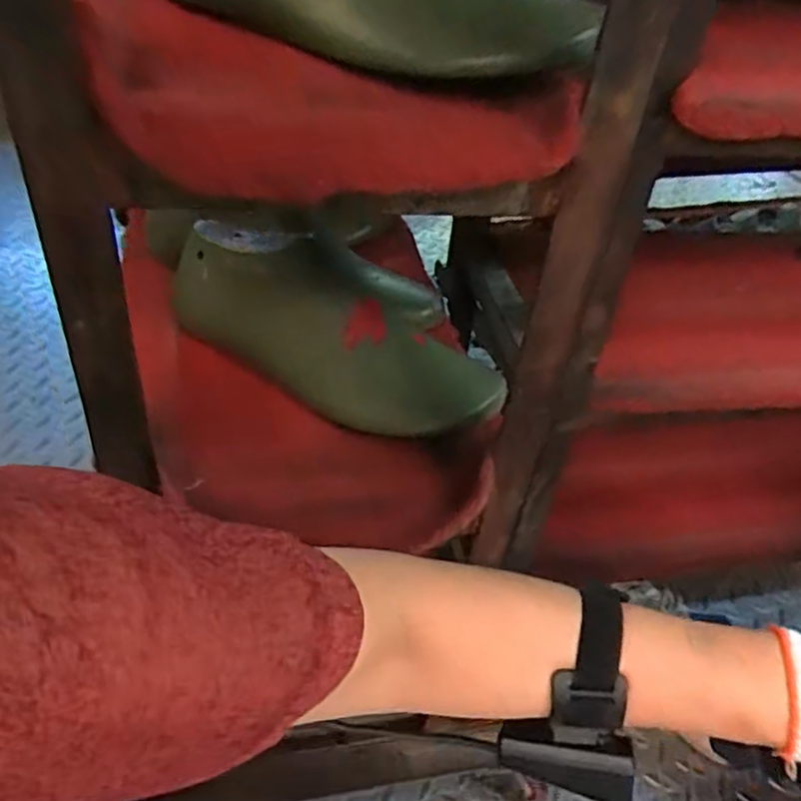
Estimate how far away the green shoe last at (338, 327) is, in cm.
49.4
